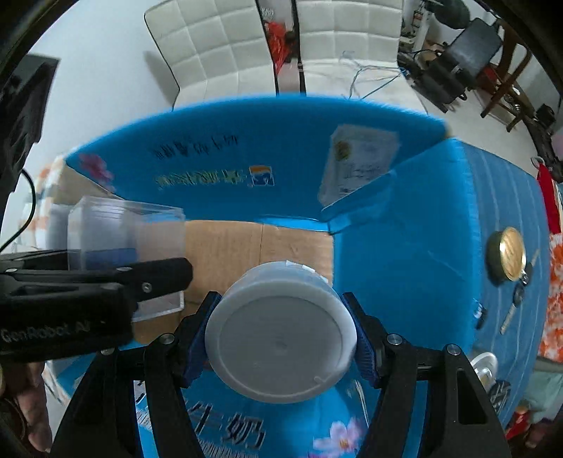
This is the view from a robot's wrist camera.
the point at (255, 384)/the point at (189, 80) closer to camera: the point at (255, 384)
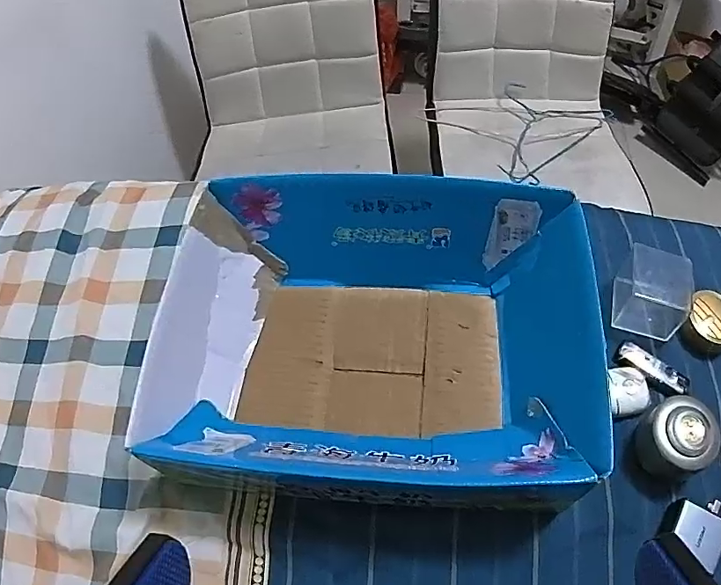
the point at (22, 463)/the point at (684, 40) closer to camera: the point at (22, 463)
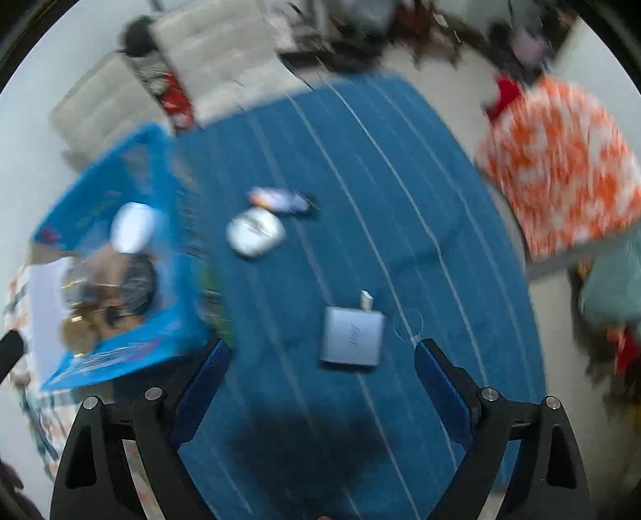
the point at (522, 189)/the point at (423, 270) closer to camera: the point at (423, 270)
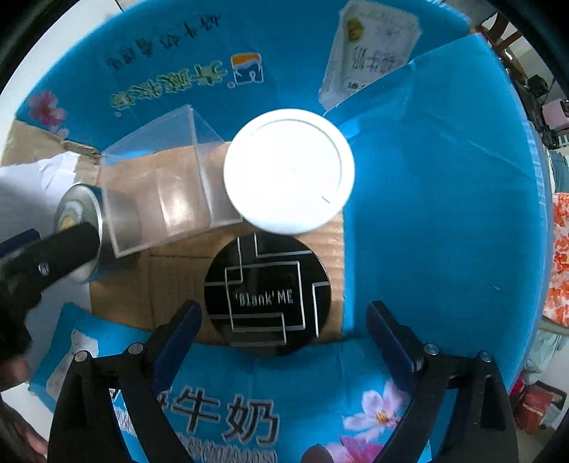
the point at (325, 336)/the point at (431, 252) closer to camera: the point at (431, 252)
